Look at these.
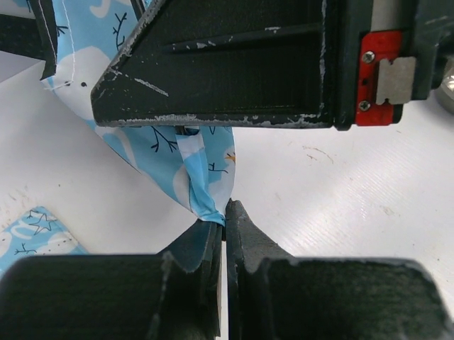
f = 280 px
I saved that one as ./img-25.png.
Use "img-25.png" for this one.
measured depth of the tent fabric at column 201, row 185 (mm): 123
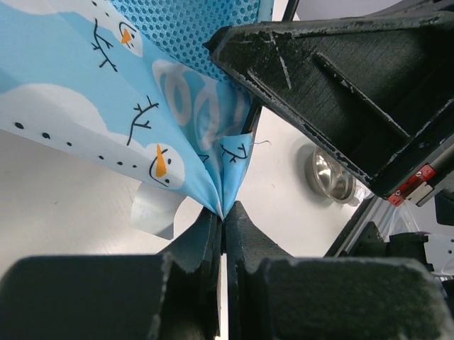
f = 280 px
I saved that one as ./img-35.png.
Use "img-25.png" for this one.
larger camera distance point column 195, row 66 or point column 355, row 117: point column 195, row 66
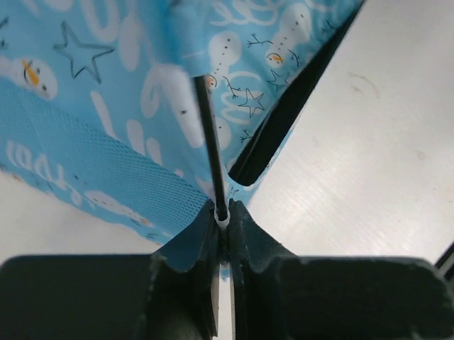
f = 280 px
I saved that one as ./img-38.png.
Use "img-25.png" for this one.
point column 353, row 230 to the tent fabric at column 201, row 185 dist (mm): 282
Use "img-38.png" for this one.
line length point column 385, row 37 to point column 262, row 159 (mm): 212
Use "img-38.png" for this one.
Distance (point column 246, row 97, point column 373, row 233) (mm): 225
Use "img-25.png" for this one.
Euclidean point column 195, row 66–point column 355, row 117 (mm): 52
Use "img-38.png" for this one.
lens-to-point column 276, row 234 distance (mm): 320
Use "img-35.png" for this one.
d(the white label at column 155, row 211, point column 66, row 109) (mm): 63
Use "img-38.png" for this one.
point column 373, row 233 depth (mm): 337
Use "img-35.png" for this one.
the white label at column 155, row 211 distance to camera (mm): 140
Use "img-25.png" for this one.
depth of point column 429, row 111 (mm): 426
